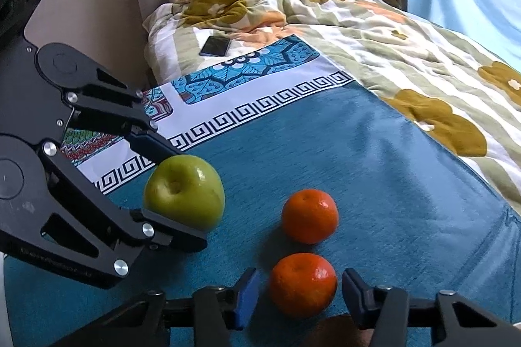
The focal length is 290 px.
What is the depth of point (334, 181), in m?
0.228
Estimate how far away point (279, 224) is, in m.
0.205
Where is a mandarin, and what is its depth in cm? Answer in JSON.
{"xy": [302, 281], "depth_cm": 15.1}
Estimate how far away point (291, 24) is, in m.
0.872
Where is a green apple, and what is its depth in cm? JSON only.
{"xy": [183, 190], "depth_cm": 15.6}
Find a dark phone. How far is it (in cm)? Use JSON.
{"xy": [217, 46], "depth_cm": 76.2}
